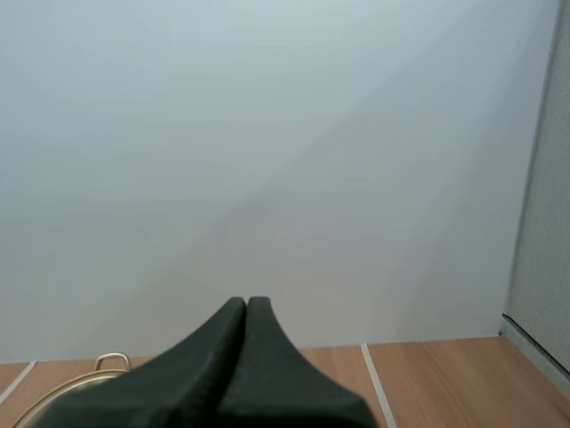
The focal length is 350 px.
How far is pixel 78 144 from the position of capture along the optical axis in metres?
0.509

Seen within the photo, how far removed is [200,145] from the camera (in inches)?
20.29

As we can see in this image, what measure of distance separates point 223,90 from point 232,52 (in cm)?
5.2

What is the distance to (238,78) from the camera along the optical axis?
1.591 feet

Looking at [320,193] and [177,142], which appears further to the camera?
[320,193]

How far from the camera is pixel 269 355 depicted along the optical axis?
0.075 m

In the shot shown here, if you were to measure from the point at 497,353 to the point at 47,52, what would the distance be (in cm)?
84.6

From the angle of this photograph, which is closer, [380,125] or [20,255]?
[380,125]

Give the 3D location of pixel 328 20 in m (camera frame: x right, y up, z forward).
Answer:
(0.056, 0.268, 0.465)

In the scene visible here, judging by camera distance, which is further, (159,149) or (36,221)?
(36,221)

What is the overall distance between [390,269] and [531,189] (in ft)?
0.846

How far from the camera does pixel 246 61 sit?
479 millimetres

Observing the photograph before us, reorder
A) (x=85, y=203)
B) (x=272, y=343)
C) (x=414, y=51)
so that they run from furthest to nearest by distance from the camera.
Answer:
(x=85, y=203) → (x=414, y=51) → (x=272, y=343)

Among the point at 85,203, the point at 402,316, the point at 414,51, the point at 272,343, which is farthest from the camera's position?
the point at 402,316

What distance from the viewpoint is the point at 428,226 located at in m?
0.569

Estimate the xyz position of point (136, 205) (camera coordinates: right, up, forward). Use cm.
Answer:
(-23.8, 1.9, 54.5)

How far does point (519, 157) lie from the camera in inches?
21.22

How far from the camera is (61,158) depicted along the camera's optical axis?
515mm

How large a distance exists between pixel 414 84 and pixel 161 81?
1.186 feet

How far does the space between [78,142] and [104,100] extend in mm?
76

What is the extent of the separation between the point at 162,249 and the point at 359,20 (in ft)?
1.494

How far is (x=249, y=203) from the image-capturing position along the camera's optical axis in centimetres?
54.8

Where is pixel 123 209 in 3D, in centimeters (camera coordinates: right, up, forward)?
(-26.0, 1.2, 54.6)
